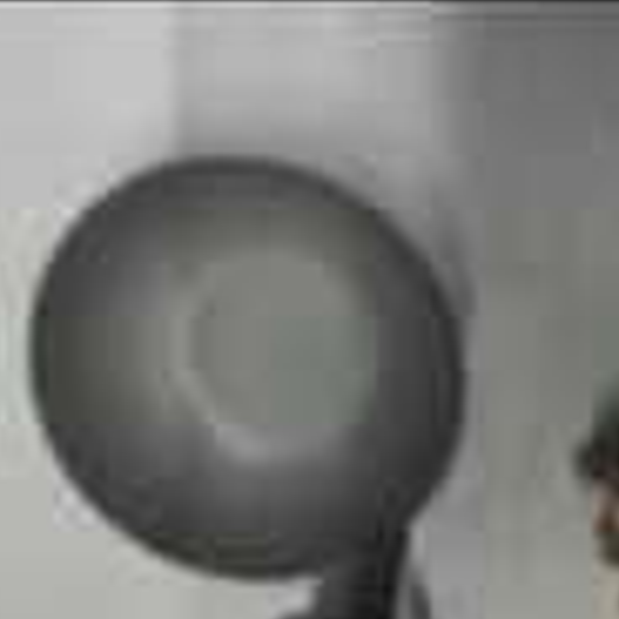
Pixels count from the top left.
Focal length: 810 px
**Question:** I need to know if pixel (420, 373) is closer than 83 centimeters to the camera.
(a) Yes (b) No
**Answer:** a

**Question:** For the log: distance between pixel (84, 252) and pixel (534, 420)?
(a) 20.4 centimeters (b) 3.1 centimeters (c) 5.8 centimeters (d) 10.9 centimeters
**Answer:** a

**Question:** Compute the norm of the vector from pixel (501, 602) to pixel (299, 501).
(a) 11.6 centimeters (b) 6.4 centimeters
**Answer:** a

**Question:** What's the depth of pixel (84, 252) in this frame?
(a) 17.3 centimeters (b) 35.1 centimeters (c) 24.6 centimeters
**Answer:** b

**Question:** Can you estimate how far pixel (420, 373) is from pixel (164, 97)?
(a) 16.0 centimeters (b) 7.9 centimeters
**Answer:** a

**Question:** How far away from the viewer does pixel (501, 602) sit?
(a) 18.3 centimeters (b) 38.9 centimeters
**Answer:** b

